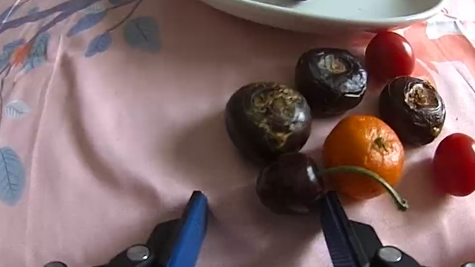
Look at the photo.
If the wrinkled dark fruit located at (x=331, y=77) were pushed to the left in the image, would it end up nearer the photo's centre?
A. yes
B. no
A
If a curtain were drawn across the photo starting from the left edge, would the wrinkled dark fruit located at (x=331, y=77) be hidden before the centre is?
A. yes
B. no
B
